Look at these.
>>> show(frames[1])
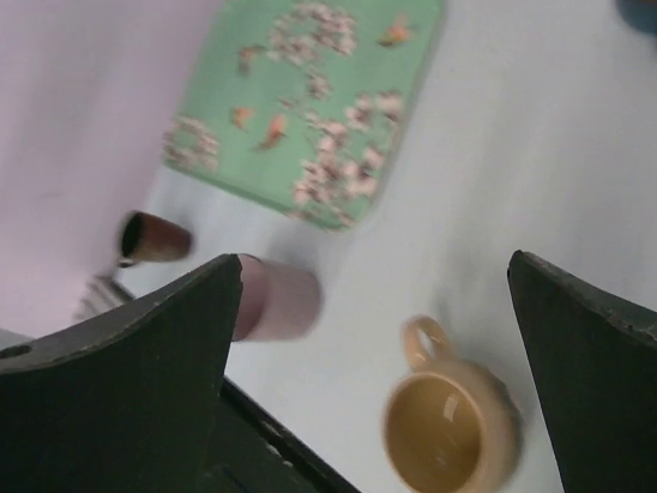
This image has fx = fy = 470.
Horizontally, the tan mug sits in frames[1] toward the right.
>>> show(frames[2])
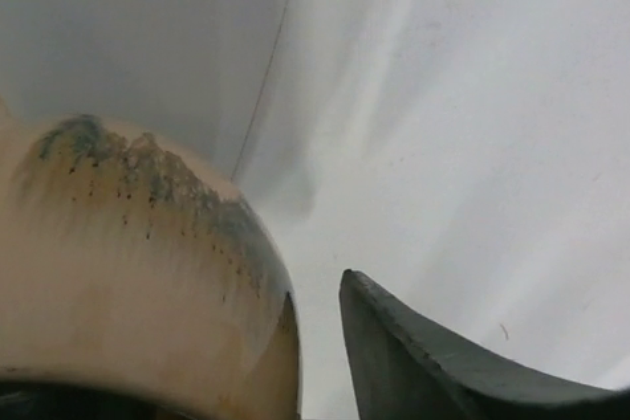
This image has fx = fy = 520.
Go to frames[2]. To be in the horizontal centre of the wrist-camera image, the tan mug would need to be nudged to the right.
